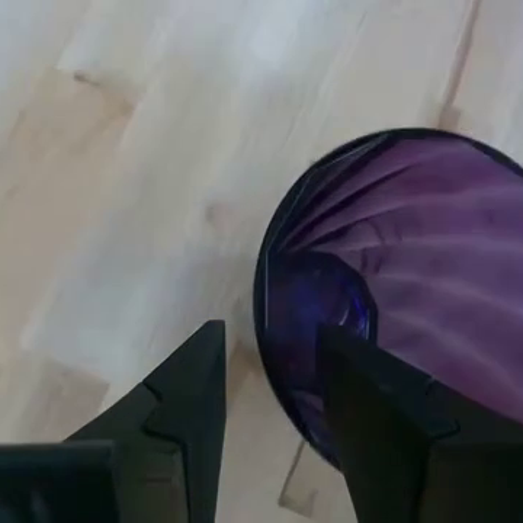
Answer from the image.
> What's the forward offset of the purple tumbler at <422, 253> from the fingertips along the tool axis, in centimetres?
3.2 cm
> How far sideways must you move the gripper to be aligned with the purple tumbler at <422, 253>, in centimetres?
right 4.3 cm
